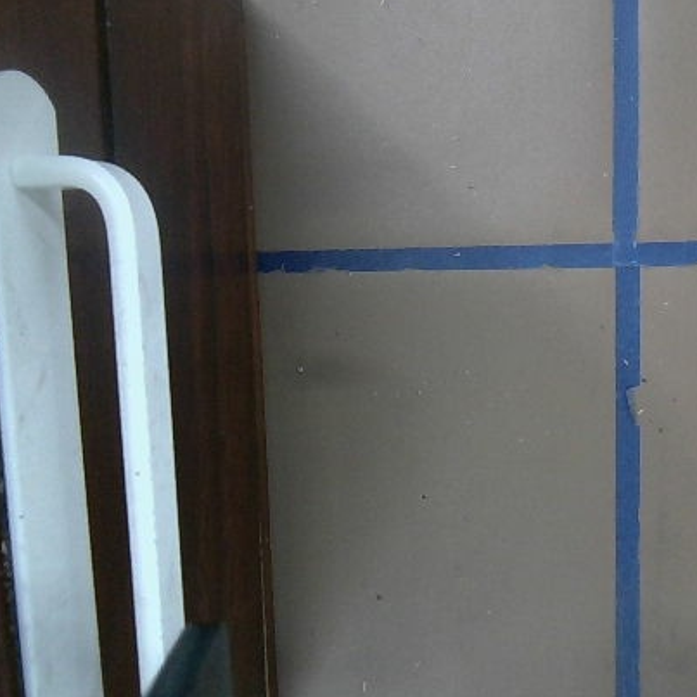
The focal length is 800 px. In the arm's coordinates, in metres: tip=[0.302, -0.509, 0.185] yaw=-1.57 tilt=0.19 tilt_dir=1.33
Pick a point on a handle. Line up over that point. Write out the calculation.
Handle: pixel (26, 177)
Where the gripper would land: (520, 454)
Error right in the image ≈ -0.106 m
Error up in the image ≈ 0.098 m
Image right, in the arm's axes = (cos(yaw), sin(yaw)) = (cos(-1.57), sin(-1.57)) = (0.001, -1.000)
Image up, in the arm's axes = (-sin(yaw), cos(yaw)) = (1.000, 0.001)
Move = error right × image right + error up × image up = -0.106 × (0.001, -1.000) + 0.098 × (1.000, 0.001) = (0.098, 0.106) m
Goal = tip + move = (0.302, -0.509) + (0.098, 0.106) = (0.400, -0.403) m
Distance to move = √(0.098² + 0.106²) = 0.144 m
Lined up before moving (within 0.02 m)? 0.144 ≥ 0.02, so no
